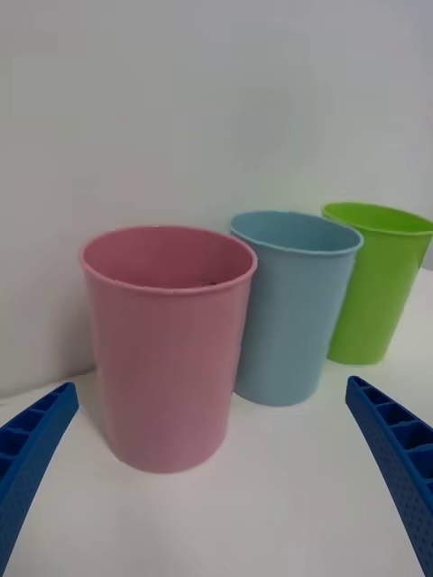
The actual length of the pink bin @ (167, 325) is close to 263 mm.
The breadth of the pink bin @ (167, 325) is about 139 mm.
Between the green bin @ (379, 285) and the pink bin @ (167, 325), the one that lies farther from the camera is the green bin.
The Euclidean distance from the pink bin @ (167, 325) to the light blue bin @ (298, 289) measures 168 mm.
